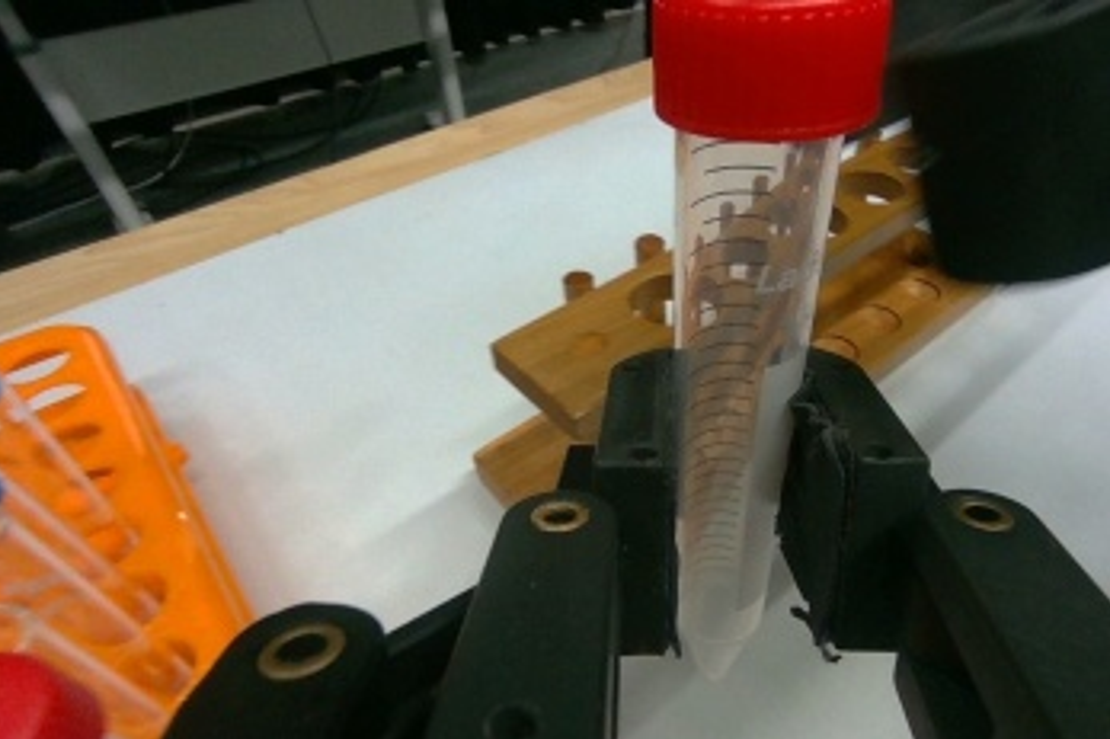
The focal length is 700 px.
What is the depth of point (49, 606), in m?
0.146
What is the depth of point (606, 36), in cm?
234.0
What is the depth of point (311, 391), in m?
0.280
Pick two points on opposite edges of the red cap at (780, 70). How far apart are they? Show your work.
Real size ~ 2.1 cm
Edges: (657, 70), (881, 70)
Size in pixels = 881 - 657 = 224 px
